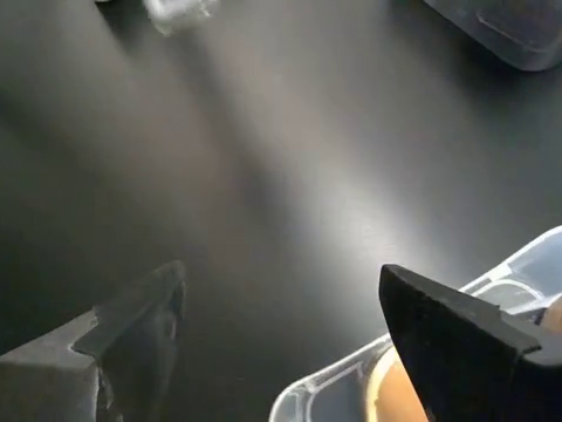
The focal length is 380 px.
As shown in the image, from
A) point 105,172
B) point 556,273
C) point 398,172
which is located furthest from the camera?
point 105,172

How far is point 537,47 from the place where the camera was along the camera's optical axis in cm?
30.2

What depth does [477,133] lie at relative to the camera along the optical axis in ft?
1.014

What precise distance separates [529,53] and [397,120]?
10.8 centimetres

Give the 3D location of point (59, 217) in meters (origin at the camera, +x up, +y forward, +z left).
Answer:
(-0.006, 0.330, 0.202)

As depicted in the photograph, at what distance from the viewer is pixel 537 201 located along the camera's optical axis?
283mm

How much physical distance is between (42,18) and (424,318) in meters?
0.544

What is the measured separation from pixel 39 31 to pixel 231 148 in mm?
310

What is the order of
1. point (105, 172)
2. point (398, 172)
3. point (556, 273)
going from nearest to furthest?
point (556, 273), point (398, 172), point (105, 172)

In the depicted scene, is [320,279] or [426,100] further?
[426,100]

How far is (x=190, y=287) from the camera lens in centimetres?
29.0

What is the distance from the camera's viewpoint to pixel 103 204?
1.079ft

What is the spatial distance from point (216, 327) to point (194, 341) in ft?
0.061

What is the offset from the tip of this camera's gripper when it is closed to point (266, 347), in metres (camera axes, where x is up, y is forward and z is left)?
(-0.076, 0.158, 0.012)

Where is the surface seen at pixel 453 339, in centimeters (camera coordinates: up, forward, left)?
(-2.5, 7.6, -3.3)

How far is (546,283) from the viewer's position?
261 millimetres

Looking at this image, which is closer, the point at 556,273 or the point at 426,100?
the point at 556,273

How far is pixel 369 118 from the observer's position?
326 mm

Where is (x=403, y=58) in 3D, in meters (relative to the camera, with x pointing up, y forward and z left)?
(0.135, 0.345, -0.107)

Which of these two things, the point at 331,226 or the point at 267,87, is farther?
the point at 267,87

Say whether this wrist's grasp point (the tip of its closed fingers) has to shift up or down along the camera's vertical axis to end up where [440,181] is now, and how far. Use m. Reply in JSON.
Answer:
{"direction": "up", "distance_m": 0.042}

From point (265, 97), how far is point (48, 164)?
0.221 meters

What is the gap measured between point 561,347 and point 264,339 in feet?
0.736

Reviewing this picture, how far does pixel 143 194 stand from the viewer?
0.328 meters

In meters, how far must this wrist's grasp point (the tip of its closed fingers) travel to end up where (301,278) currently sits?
0.176

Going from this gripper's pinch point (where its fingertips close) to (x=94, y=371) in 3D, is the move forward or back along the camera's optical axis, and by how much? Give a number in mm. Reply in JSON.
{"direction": "back", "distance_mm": 54}

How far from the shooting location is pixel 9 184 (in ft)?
1.154
